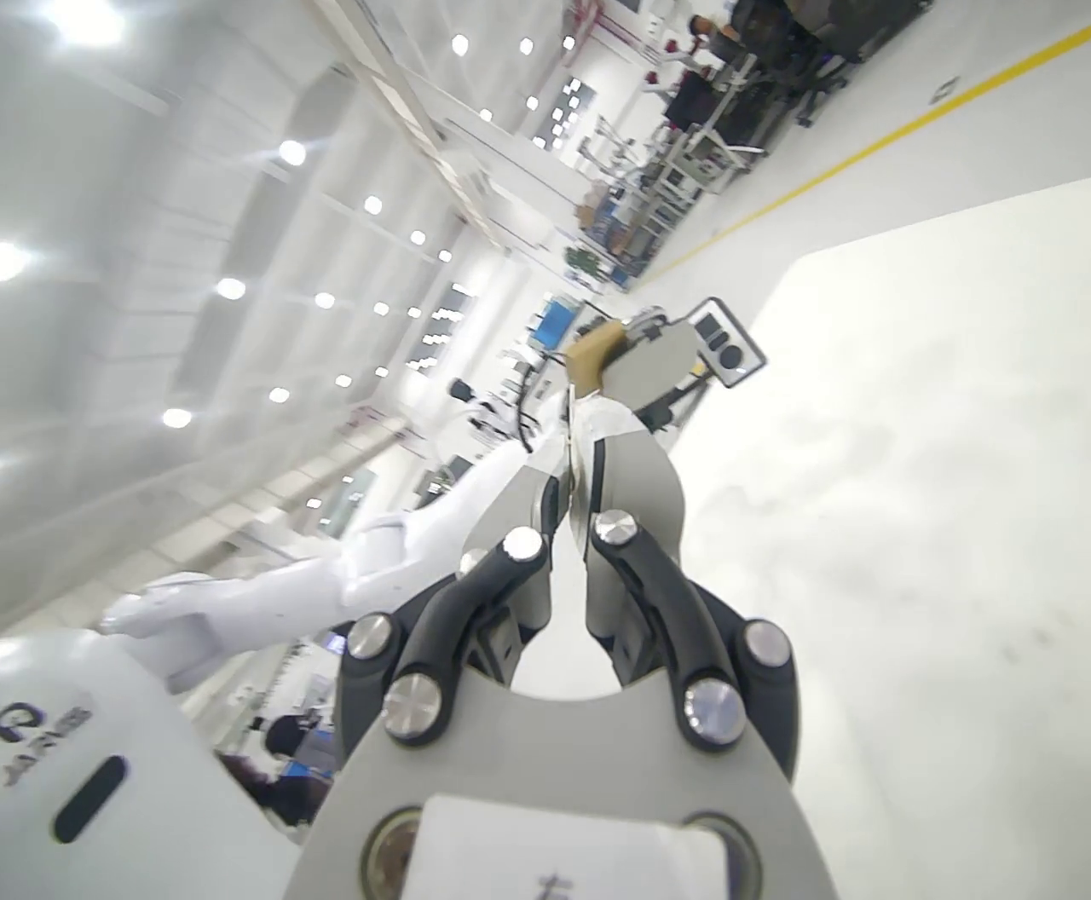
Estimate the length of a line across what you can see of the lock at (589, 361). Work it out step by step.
Real span ≈ 3.5 cm
Edges: (566, 374), (626, 343)
Span in pixels = sqrt((626 - 566)^2 + (374 - 343)^2) = 68 px
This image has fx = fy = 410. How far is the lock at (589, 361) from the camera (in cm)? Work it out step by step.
Distance = focal length * real span / span in pixels = 410 * 3.5 / 68 = 21.1 cm
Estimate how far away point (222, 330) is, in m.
3.713
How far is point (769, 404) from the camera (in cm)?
51.1
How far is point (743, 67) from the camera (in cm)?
354.8
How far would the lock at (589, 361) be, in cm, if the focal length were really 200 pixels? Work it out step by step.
Distance = focal length * real span / span in pixels = 200 * 3.5 / 68 = 10.3 cm
